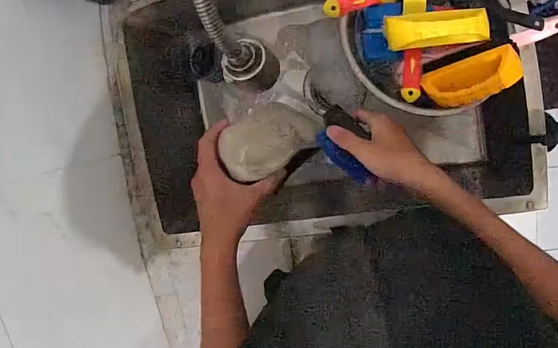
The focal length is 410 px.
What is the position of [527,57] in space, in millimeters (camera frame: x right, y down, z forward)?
(316, -159, 445)

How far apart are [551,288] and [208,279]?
36.2 cm

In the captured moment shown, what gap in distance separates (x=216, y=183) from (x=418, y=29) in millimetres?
283

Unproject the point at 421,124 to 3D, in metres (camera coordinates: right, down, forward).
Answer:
(0.281, -0.101, 0.780)

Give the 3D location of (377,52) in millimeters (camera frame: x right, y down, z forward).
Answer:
(118, -151, 480)

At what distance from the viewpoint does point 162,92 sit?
2.295 ft

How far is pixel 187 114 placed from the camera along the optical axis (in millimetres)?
736

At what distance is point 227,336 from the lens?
440 mm

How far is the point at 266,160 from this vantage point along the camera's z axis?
0.486 m

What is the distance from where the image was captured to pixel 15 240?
38.0 centimetres

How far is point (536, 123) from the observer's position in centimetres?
45.8

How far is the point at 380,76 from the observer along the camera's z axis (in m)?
0.484

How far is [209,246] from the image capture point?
0.467 meters

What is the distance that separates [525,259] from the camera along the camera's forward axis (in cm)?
31.7
